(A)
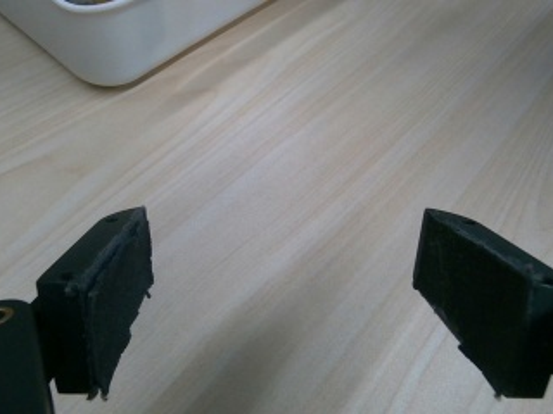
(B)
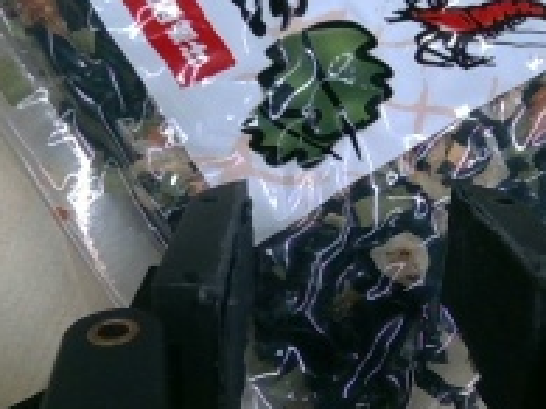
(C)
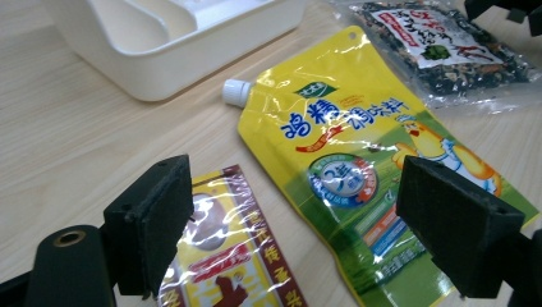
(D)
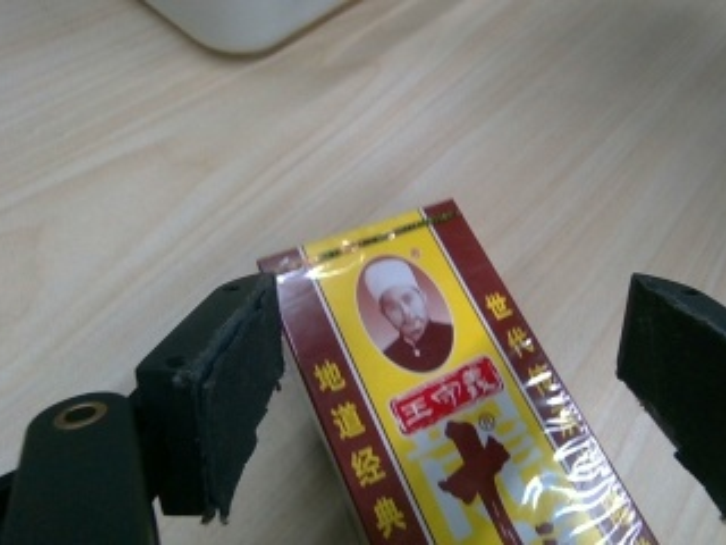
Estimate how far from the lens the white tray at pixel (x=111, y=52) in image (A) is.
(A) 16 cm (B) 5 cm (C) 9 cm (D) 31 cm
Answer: (A)
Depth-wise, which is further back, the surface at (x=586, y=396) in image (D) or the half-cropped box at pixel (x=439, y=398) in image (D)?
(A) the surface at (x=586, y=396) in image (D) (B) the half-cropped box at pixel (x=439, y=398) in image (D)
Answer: (A)
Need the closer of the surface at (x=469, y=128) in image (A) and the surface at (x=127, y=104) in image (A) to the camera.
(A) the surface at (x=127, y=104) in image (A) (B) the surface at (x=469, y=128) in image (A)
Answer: (A)
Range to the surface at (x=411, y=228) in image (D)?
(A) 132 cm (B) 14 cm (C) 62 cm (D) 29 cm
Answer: (B)
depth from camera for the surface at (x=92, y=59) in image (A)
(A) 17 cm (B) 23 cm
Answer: (A)
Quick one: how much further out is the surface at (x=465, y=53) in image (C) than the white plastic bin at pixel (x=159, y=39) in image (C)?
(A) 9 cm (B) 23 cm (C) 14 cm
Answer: (A)
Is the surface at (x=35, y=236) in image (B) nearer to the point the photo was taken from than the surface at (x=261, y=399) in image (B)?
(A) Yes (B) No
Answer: (B)
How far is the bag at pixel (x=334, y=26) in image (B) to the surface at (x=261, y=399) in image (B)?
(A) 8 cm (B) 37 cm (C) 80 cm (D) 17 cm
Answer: (A)
